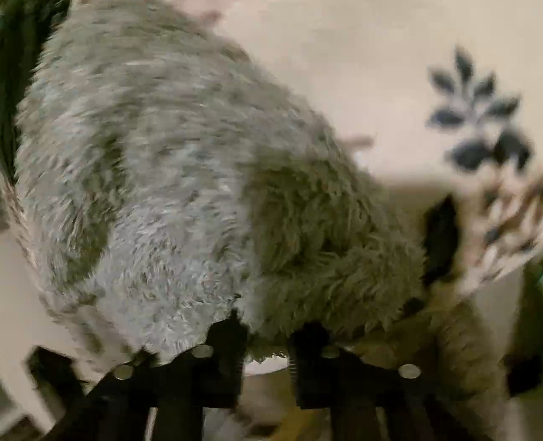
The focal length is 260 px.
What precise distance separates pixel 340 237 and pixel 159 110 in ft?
0.312

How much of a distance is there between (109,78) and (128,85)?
0.52 inches

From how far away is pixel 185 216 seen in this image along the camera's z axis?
0.125 meters

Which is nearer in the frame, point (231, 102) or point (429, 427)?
point (429, 427)

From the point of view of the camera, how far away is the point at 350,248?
3.94 inches

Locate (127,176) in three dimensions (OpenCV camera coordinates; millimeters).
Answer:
(-79, -25, 126)

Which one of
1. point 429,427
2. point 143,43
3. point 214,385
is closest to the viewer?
point 429,427

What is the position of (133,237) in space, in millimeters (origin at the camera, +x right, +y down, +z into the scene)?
(-84, 10, 141)

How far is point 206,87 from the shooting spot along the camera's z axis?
9.4cm

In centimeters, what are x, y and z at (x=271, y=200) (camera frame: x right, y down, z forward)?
(0.0, -0.8, 10.4)

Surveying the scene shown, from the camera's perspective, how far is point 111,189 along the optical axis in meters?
0.130

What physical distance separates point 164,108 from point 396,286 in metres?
0.128

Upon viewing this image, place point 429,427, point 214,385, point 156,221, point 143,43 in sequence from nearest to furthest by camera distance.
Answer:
point 429,427 < point 214,385 < point 143,43 < point 156,221

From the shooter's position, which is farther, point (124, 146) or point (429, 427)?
point (124, 146)

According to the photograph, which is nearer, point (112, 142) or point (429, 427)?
point (429, 427)

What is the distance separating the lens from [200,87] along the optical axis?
9.4 centimetres

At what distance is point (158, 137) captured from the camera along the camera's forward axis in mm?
108

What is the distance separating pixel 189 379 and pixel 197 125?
9.5 centimetres

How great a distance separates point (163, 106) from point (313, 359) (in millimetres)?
116

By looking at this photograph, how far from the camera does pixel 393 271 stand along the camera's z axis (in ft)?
0.328

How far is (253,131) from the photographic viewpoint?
0.098m

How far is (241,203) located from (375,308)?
0.244 feet

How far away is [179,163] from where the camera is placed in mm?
114
